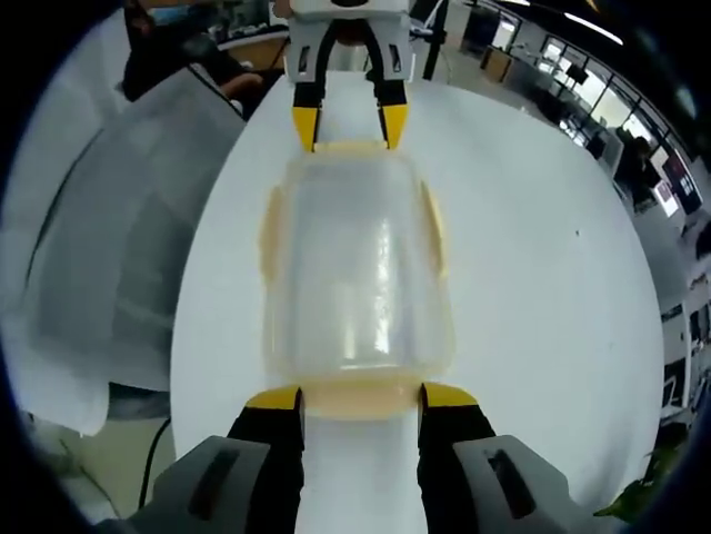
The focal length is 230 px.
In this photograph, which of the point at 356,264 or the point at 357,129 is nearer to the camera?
the point at 356,264

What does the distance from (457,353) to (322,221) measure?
175 millimetres

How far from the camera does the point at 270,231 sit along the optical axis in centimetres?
22.5

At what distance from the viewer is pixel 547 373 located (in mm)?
193

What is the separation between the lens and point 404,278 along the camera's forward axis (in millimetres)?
188

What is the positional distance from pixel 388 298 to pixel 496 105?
699 millimetres

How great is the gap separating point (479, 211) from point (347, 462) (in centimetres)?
31.9

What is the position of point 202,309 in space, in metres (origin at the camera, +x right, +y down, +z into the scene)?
(-0.158, 0.037, 0.200)

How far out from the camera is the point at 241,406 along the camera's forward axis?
17.0 centimetres

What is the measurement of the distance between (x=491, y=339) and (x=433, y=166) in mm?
241

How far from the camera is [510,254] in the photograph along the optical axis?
251 millimetres

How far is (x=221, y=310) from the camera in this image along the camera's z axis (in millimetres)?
202

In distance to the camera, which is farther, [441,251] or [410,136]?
[410,136]

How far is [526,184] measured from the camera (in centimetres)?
31.7

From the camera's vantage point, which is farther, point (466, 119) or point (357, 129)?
point (466, 119)

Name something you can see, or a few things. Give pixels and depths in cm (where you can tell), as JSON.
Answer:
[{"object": "container", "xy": [356, 267], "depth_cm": 18.7}, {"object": "chair", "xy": [123, 234]}]

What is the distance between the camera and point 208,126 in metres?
0.274

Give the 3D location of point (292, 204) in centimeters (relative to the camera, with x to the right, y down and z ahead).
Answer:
(-6.5, -6.8, 21.9)
